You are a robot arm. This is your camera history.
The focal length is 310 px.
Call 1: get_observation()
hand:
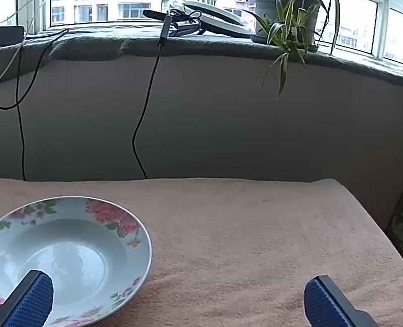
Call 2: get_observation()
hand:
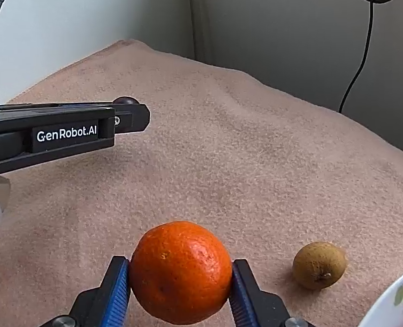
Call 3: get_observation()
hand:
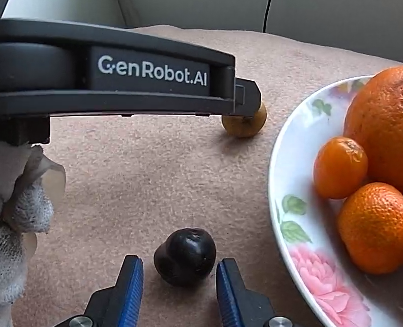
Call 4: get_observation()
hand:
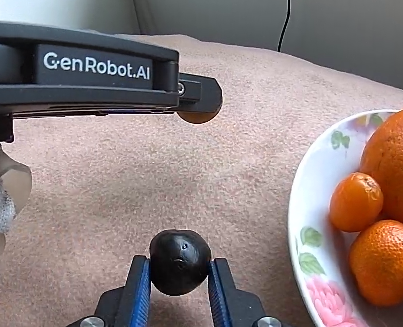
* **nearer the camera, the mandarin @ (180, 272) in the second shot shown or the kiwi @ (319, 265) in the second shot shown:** the mandarin
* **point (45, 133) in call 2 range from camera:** 0.101 m
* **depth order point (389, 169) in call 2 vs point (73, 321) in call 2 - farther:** point (389, 169) in call 2
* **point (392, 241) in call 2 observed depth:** 0.162 m
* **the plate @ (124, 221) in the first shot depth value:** 0.304 m
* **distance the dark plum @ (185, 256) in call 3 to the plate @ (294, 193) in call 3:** 0.054 m
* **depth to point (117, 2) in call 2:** 0.338 m
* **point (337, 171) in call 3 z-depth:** 0.122 m
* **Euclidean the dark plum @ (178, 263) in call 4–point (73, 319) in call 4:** 0.074 m
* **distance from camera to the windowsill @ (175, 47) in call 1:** 0.493 m
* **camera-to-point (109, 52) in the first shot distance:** 0.481 m
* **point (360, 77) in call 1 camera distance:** 0.560 m
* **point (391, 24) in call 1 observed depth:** 1.266 m
